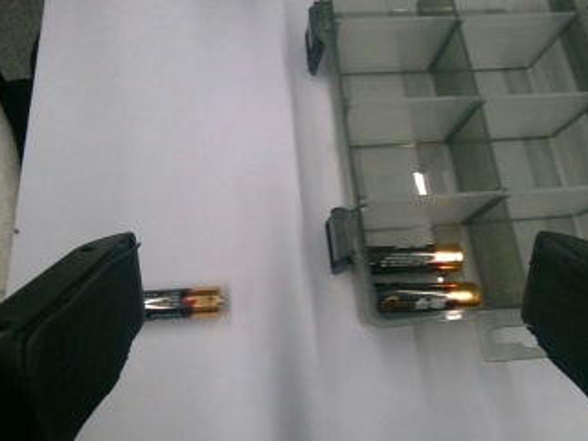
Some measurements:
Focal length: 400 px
From the lens, the point at (311, 157) is about 8.7 inches away.
Of the point at (210, 370) and the point at (554, 157), the lower depth value goes to the point at (210, 370).
Measured from the camera, the point at (298, 197) is 8.4 inches away.
Straight-line distance, the point at (456, 83) to the point at (311, 157): 3.3 inches.
The real-world distance between the point at (298, 197) and the point at (210, 370) is approximately 3.8 inches.
Seen from the camera, the point at (456, 83) lies at a depth of 8.2 inches.
